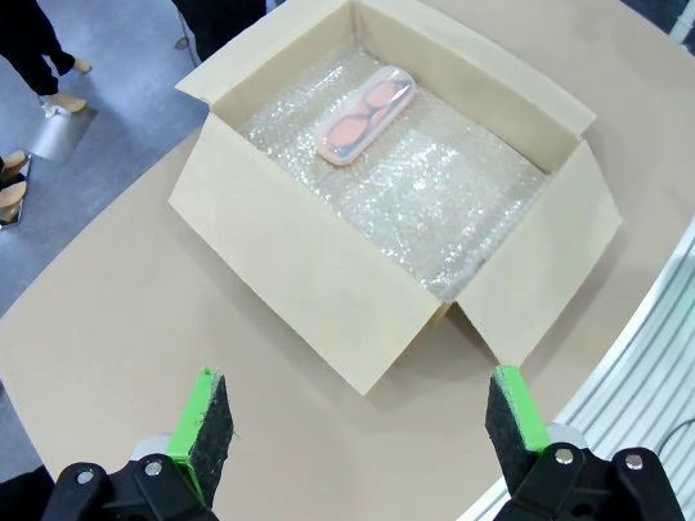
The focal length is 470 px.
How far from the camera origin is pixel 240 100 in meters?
0.553

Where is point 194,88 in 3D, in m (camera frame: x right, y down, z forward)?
(-0.200, -0.227, 0.563)

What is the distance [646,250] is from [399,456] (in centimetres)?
40.5

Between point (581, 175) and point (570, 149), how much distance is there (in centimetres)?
5.3

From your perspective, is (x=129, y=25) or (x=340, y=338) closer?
(x=340, y=338)

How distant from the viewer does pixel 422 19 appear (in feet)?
1.873

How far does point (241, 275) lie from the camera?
0.516 meters

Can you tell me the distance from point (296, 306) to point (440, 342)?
164 mm

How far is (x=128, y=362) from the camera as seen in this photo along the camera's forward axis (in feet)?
1.715

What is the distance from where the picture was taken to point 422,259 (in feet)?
1.746

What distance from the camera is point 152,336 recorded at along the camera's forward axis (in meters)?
0.532

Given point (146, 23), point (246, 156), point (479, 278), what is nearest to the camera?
point (479, 278)

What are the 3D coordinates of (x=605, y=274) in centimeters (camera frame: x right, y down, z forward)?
(31.9, 1.8, 51.7)

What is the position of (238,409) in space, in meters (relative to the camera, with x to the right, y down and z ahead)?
(-0.122, 0.168, 0.497)

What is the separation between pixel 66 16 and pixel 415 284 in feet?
9.162

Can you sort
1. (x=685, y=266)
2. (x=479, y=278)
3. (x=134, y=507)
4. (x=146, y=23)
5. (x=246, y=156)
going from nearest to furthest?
(x=134, y=507), (x=479, y=278), (x=246, y=156), (x=685, y=266), (x=146, y=23)

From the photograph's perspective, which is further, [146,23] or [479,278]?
[146,23]

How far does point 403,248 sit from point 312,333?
0.482 ft

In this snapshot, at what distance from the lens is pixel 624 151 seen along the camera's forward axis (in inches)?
22.47

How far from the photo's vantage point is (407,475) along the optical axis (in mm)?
462

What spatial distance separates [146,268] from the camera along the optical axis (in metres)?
0.562

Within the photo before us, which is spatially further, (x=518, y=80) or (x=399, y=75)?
(x=399, y=75)

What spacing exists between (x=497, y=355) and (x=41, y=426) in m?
0.572
